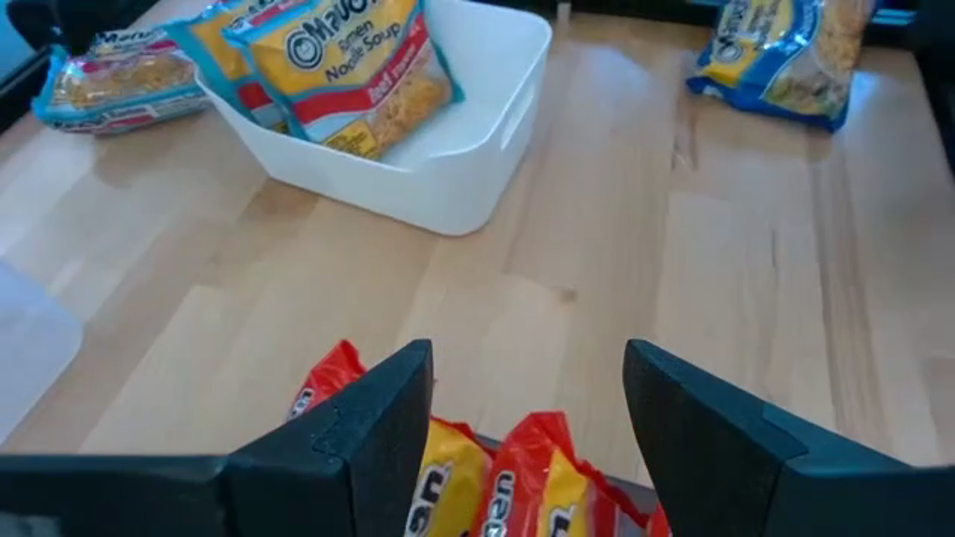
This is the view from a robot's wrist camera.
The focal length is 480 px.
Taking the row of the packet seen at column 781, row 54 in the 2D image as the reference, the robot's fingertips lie below it.
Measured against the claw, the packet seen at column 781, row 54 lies right.
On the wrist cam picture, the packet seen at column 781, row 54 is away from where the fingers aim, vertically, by 3 in up.
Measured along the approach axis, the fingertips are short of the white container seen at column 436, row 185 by 7 in.
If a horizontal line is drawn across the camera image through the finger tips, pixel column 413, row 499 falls below it.
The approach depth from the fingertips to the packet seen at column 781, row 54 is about 12 in.
